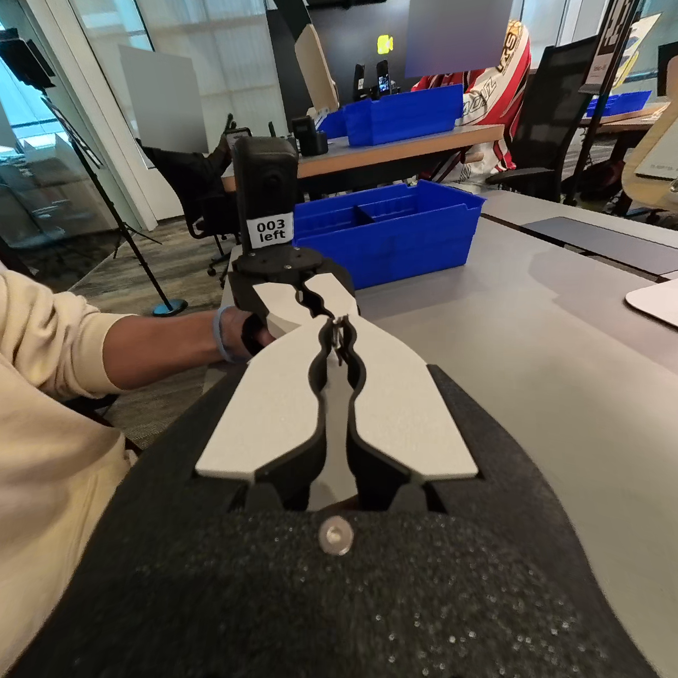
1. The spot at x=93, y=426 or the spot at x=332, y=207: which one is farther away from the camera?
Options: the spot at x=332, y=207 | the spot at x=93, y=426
the spot at x=332, y=207
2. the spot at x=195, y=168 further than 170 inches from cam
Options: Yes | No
No
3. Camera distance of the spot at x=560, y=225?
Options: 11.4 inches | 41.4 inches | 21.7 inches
21.7 inches
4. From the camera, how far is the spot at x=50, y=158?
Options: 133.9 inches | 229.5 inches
133.9 inches
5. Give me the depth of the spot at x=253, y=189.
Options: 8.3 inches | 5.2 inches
8.3 inches
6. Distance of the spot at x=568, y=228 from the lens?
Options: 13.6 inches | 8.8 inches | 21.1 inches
21.1 inches
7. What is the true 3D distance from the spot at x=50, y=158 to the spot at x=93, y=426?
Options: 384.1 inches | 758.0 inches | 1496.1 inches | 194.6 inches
194.6 inches
